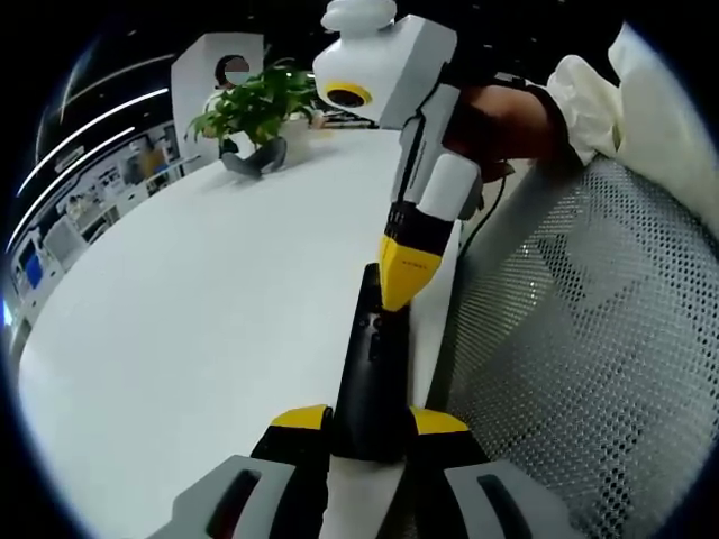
Can you tell how far pixel (200,392) is from the camera?
=> About 126 mm from the camera.
How far is it from the white bench @ (202,326) over to the remote control @ (372,376)?
=> approx 157 mm
Report the depth value at pixel (360,320).
=> Roughly 154 mm from the viewpoint.
Need the closer of the remote control @ (372,376) and the white bench @ (202,326) to the camera.
=> The remote control is the nearer one.
How far back from the lens is pixel (482,414)?
=> 114 mm or so.
Next, the distance between pixel (482,414) and pixel (360,320).
=> Looks like 98 mm.
Along the viewing direction, how far away is pixel (185,336)?
=> Roughly 161 mm.
